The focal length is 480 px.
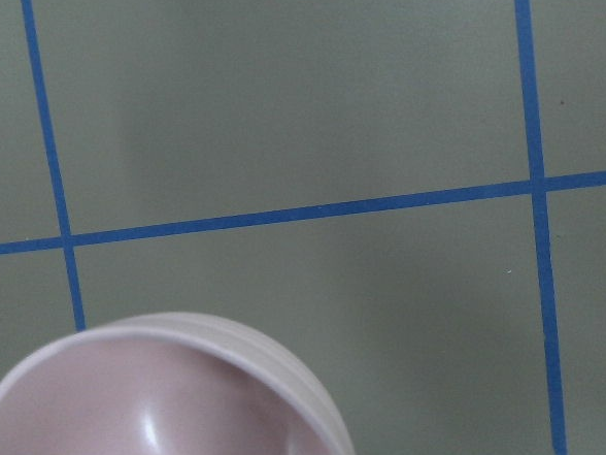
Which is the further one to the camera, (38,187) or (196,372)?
(38,187)

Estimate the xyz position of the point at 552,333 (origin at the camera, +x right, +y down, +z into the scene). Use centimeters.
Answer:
(18.7, 7.9, 35.0)

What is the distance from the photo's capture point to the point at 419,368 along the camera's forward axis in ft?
1.221

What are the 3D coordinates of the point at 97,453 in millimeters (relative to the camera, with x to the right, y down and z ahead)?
(-82, 90, 190)

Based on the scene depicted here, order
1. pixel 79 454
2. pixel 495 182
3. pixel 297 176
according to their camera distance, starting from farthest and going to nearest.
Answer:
pixel 297 176, pixel 495 182, pixel 79 454

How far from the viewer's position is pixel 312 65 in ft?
1.217

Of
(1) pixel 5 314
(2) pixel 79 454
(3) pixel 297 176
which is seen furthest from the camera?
(1) pixel 5 314

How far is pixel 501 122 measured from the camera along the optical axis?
1.136ft

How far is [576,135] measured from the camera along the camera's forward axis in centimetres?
33.7

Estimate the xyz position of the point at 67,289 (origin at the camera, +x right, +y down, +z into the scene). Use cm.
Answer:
(-21.1, 5.6, 43.0)

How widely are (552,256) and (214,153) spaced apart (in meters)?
0.273

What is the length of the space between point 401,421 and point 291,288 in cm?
13.8

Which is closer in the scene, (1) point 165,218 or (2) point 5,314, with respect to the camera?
(1) point 165,218

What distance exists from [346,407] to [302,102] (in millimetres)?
247

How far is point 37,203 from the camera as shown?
1.407 ft

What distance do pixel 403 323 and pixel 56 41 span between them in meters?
0.376

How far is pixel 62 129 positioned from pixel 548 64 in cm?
39.5

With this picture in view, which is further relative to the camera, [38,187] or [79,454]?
[38,187]

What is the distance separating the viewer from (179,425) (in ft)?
0.665

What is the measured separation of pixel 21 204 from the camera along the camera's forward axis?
1.419 feet

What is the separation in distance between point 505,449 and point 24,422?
1.104ft

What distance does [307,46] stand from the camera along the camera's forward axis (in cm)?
37.1

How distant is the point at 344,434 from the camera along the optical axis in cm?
16.9
